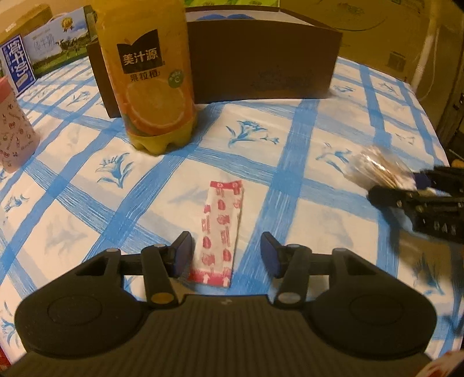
<question>Which direction, right or left, would a robot push the slim red-and-white tissue packet to get it to the blue-checked cloth at (304, 162)?
[a] left [b] right</question>
<answer>b</answer>
<question>Which way in the image, up or down, should the robot move the slim red-and-white tissue packet to put it at the blue-checked cloth at (304, 162)?
[a] down [b] up</question>
<answer>b</answer>
<question>Look at the bag at (377, 168): is the blue-checked cloth at (304, 162) to its left or its right in the photo?
[a] right [b] left</question>
<answer>b</answer>
<question>On the screen, to get to the slim red-and-white tissue packet, which vertical direction does the bag at (377, 168) need to take?
[a] up [b] down</question>
<answer>b</answer>
